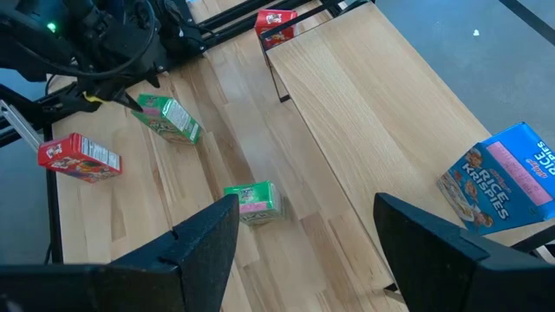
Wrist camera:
The range from the camera to the spot at pixel column 180, row 209 is 54.2cm.
distance from the spot at pixel column 99, row 178 to the spot at pixel column 338, row 292 is roughly 52.5cm
Seen from the camera, of the spot at pixel column 274, row 149 and the spot at pixel column 338, row 292 the further one is the spot at pixel column 274, row 149.
As far as I can tell, the spot at pixel column 47, row 239 is 56.5cm from the camera.
The 3D distance between the spot at pixel column 274, row 149 and the spot at pixel column 180, row 209 comes to 21.6cm.
Measured point to point, the spot at pixel column 503, row 42 and the spot at pixel column 47, row 239 are 210.4cm apart.
The distance from the camera to the spot at pixel column 99, row 178 is 58.8cm.
Looking at the spot at pixel column 114, row 74 and the spot at pixel column 503, row 42, what sits nearer the lens is the spot at pixel column 114, row 74.
